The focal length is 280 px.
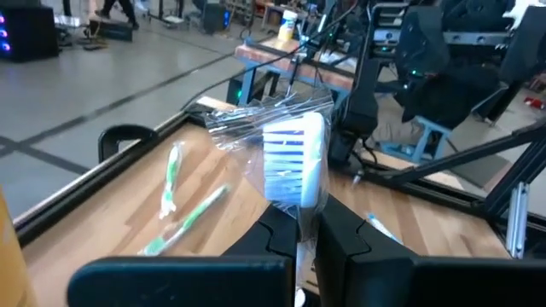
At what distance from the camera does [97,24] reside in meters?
3.774

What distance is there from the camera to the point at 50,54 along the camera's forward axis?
2.938 m

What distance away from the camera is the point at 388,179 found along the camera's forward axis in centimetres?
63.1

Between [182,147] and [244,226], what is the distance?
0.772ft

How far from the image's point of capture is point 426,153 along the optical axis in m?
1.943

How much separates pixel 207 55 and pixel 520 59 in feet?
15.902

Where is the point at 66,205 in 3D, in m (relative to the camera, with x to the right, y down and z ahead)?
(-0.273, 0.064, 0.358)

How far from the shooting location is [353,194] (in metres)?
0.577

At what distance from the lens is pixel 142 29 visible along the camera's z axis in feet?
16.269

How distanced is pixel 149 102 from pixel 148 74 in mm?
809

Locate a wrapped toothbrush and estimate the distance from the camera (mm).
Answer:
(293, 166), 82 mm

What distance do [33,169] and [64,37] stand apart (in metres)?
2.624

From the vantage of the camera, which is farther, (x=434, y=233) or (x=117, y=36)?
(x=117, y=36)

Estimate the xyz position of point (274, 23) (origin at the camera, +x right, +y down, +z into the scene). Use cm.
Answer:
(-1.0, -276.5, 574.0)

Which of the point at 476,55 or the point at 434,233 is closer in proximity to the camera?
the point at 476,55

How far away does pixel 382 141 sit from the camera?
196.3cm

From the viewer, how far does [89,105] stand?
2.337 meters

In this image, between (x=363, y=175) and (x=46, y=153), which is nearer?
(x=363, y=175)
